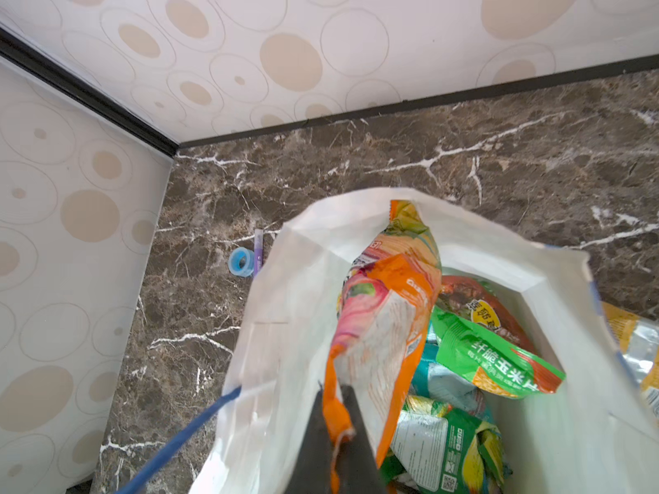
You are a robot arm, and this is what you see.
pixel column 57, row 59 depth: 52.1 centimetres
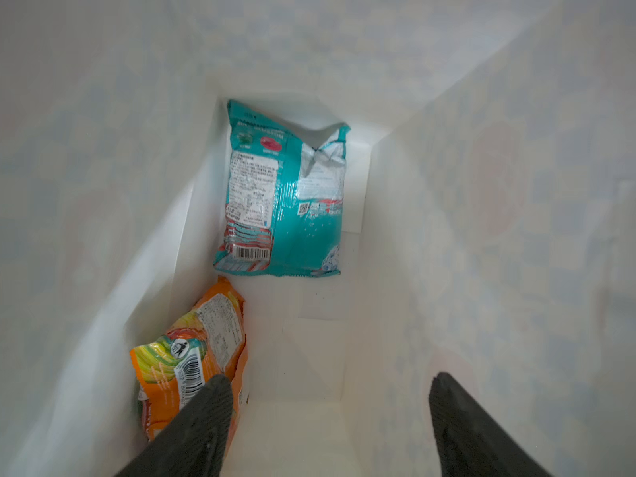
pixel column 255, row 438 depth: 26.0 centimetres
